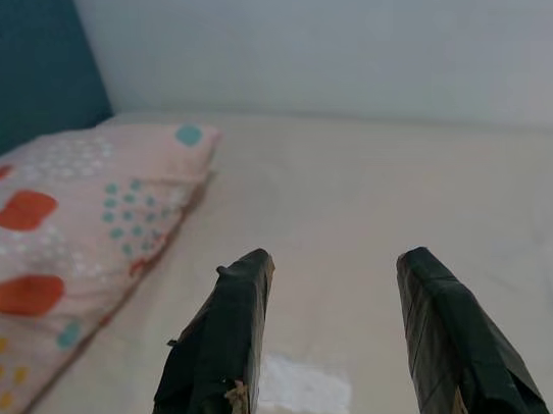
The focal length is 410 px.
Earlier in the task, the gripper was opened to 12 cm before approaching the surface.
How far apart are the spot at column 250, row 59 and the spot at column 304, row 386 in real space, point to point? Answer in centimeters. Tell me briefly. Answer: Straight line: 68.4 cm.
What's the length of the vector from the spot at column 311, row 80 to the spot at column 81, row 250? Answer in centimeters. Tell me briefly. Answer: Around 59.0 cm.
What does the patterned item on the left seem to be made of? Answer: It seems to be made of soft printed fabric.
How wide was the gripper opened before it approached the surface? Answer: 12 cm
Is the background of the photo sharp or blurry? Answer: The background looks soft and slightly blurry.
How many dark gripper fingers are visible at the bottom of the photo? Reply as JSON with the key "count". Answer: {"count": 2}
